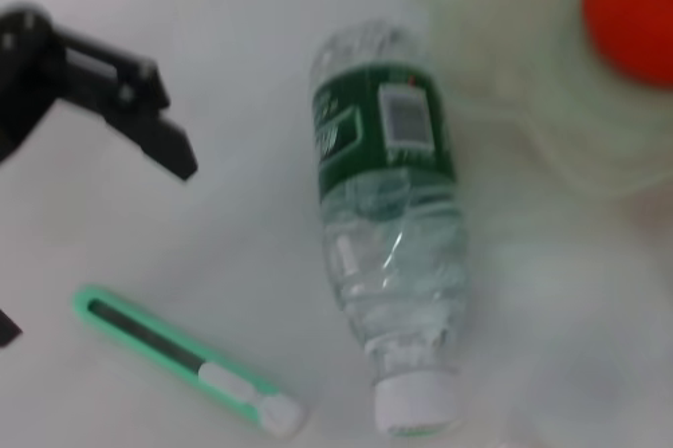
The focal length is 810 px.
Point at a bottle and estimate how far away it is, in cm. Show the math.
Location: (392, 216)
Edge pixels: (323, 234), (462, 222)
Apparent size = sqrt((462 - 323)**2 + (234 - 222)**2) = 140 px
Actual size ~ 5.6 cm
Distance = focal length * actual size / apparent size = 810 * 5.6 / 140 = 32.4 cm
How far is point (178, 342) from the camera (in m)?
0.35
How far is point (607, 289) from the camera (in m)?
0.34
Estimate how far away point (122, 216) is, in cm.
40.1
